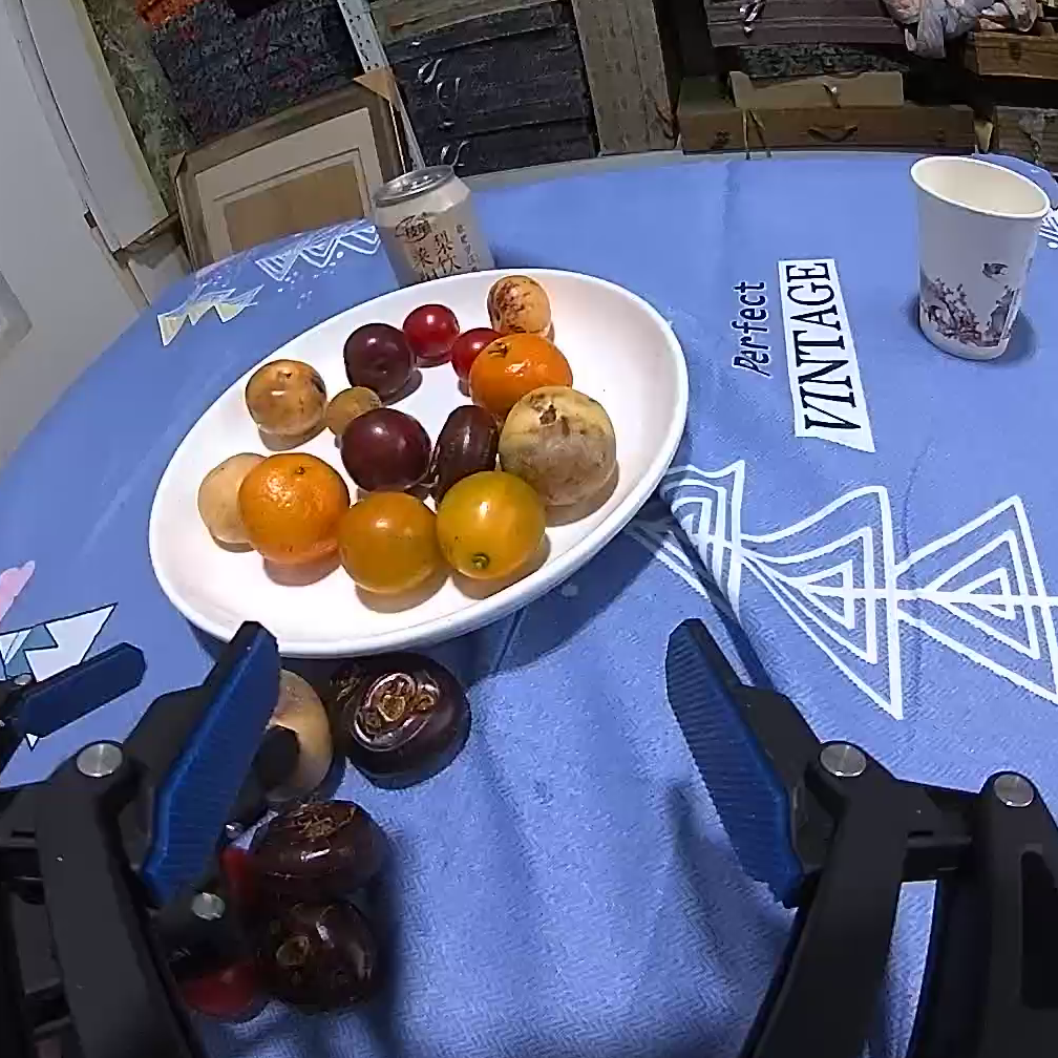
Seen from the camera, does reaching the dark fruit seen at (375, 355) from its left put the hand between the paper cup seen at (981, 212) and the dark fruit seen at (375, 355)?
No

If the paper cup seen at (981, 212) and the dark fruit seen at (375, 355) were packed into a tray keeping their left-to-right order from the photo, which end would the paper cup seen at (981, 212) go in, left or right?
Right

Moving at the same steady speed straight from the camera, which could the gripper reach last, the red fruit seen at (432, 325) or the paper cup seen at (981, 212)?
The red fruit

